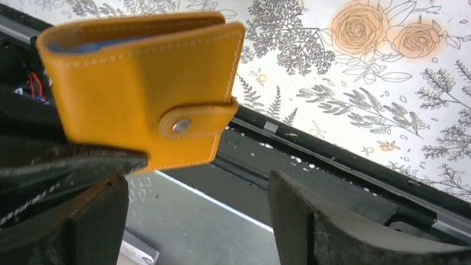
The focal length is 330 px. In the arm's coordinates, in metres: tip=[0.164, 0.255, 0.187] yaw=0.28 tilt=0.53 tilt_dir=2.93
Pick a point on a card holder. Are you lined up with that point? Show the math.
Card holder: at (140, 88)
Where the gripper would land: (297, 44)
Gap right in the picture ≈ -0.026 m
Gap up in the picture ≈ 0.039 m, after correcting for the viewing angle (in raw pixels, the point is below the landing spot)
Picture right, in the arm's axes = (cos(yaw), sin(yaw)) = (cos(0.28), sin(0.28)) = (0.961, 0.276)
Picture up, in the arm's axes = (-sin(yaw), cos(yaw)) = (-0.276, 0.961)
Move = gap right * picture right + gap up * picture up = -0.026 * (0.961, 0.276) + 0.039 * (-0.276, 0.961) = (-0.036, 0.030) m
Goal = tip + move = (0.164, 0.255) + (-0.036, 0.030) = (0.128, 0.285) m
Distance to move = sqrt((-0.036)^2 + 0.030^2) = 0.047 m
Lined up (within 0.02 m)? 0.047 >= 0.02, so no
